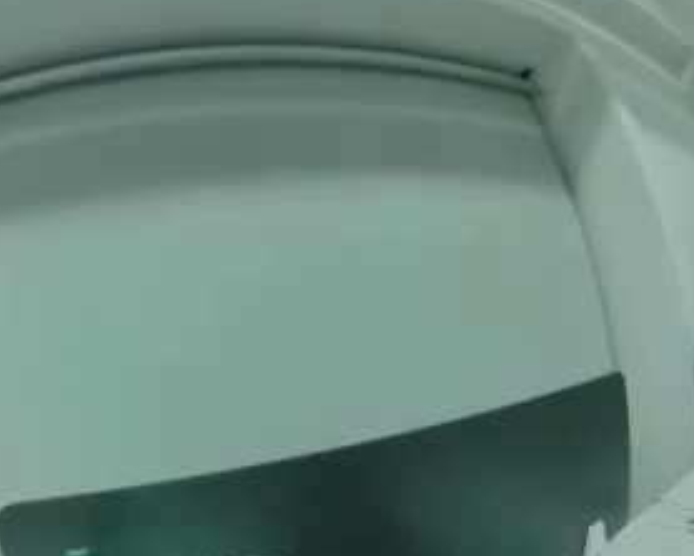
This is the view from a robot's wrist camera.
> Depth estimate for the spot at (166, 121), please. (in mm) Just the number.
666
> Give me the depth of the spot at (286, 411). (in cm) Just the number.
58
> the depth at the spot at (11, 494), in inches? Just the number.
14
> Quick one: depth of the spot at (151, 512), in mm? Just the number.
246
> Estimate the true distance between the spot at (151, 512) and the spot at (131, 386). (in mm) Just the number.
302
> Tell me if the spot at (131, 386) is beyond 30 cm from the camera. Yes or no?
Yes.
